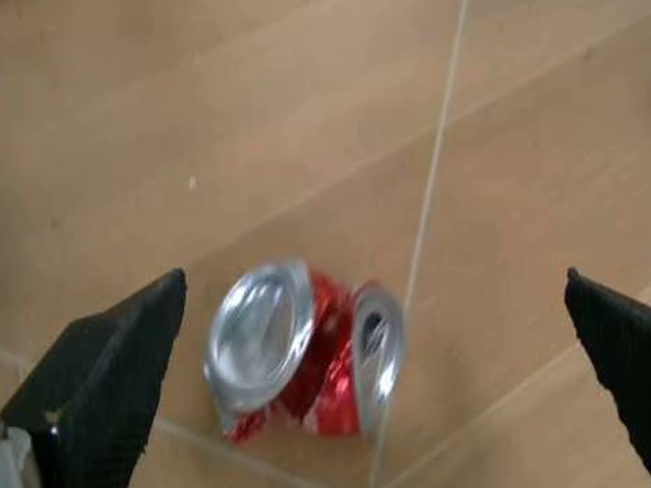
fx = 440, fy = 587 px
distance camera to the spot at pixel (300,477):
8.8 in
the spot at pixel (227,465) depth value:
9.0 in
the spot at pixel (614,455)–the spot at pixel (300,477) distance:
6.4 in
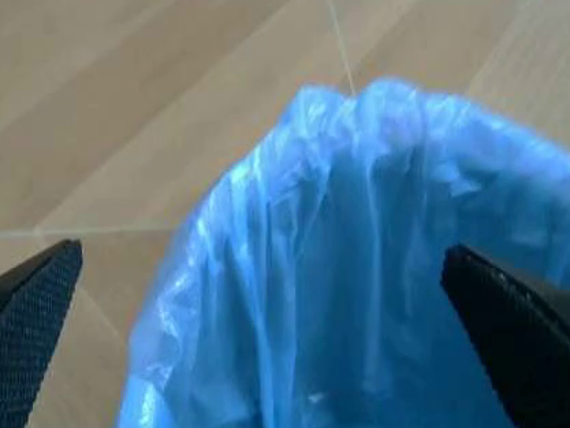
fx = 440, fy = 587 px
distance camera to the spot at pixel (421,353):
11.9 in
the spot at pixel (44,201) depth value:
19.4 in
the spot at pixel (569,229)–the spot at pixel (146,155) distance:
17.5 in
